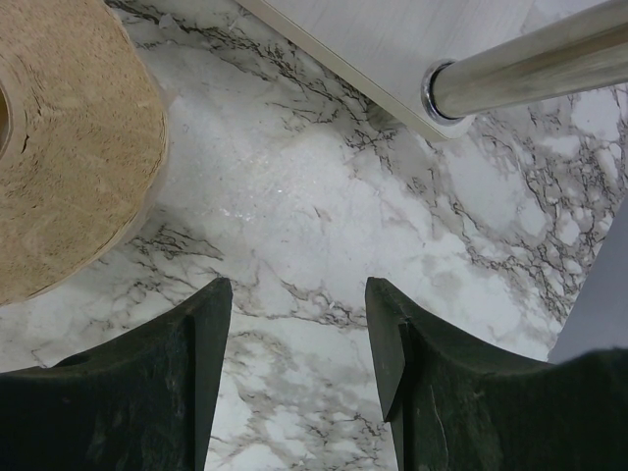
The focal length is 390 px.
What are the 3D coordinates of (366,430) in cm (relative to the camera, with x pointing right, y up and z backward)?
(3.7, -14.2, -28.3)

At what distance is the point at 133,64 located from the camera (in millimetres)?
108

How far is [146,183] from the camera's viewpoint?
4.48 inches

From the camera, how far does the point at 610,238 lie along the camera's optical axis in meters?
0.340

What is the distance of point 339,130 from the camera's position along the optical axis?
0.793 feet

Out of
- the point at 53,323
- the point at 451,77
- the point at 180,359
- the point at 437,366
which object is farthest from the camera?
the point at 53,323

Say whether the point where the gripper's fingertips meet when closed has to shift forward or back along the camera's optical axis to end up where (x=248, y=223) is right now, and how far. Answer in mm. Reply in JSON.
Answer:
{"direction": "forward", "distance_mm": 83}

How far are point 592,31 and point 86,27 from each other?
0.142 meters

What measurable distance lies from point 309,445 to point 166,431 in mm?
217

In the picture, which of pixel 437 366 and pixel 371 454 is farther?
pixel 371 454

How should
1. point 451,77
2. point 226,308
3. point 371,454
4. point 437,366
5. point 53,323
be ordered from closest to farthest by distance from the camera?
point 437,366
point 226,308
point 451,77
point 53,323
point 371,454

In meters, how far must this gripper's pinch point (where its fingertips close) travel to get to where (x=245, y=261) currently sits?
0.093

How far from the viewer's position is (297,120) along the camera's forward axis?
0.762 ft

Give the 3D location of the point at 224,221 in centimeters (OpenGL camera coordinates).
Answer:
(-5.4, 0.9, -22.7)

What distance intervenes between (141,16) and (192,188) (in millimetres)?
92

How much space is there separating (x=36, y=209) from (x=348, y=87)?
186 millimetres

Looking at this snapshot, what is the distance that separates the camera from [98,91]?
0.107 m

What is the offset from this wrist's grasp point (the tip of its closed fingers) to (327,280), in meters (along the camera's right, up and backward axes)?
(0.014, -0.010, -0.105)

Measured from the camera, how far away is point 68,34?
4.02 inches

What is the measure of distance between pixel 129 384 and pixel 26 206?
71mm

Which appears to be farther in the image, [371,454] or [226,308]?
[371,454]

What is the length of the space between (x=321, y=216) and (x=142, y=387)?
18.5 cm

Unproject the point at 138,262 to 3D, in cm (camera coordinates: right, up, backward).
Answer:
(-9.9, -1.4, -21.5)

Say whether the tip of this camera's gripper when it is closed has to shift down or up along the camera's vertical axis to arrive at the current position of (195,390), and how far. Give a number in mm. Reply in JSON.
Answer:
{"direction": "down", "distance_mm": 22}

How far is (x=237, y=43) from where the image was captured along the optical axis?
0.215m

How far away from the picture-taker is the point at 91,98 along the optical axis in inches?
4.19

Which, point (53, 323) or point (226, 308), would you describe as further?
point (53, 323)
